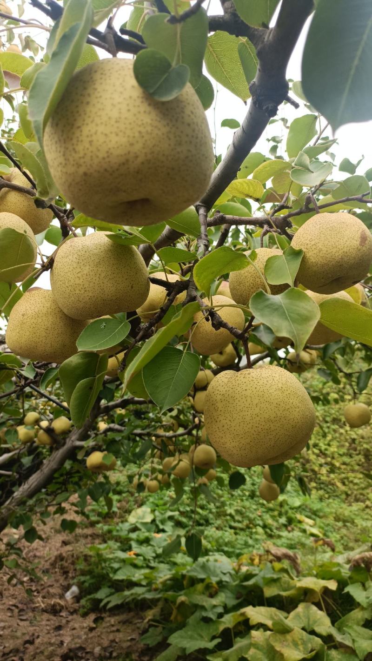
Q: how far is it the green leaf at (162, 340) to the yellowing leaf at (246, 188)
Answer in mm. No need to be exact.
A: 345
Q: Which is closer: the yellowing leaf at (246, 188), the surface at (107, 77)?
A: surface at (107, 77)
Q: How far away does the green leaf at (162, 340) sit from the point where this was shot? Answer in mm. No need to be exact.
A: 434
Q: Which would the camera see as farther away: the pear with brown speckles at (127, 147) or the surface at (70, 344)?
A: surface at (70, 344)
